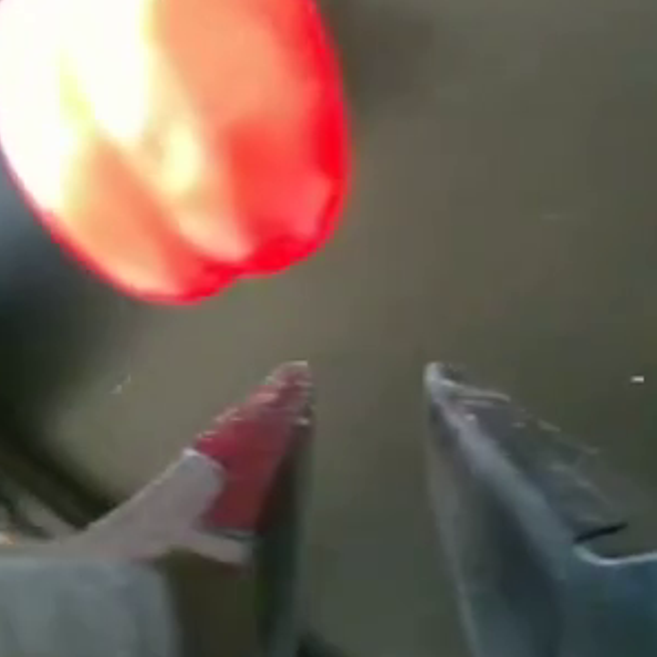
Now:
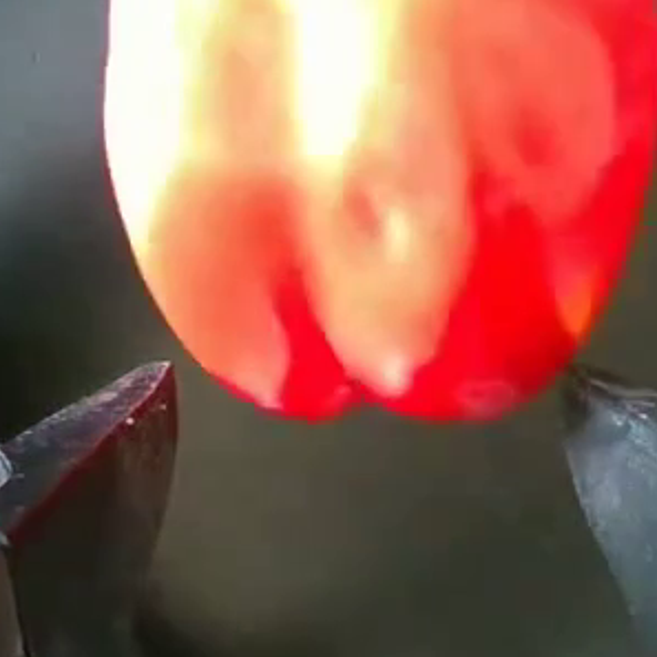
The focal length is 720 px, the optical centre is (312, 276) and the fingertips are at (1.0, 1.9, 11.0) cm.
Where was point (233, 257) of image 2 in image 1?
[104, 201]
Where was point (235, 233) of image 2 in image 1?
[98, 184]
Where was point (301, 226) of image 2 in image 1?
[131, 168]
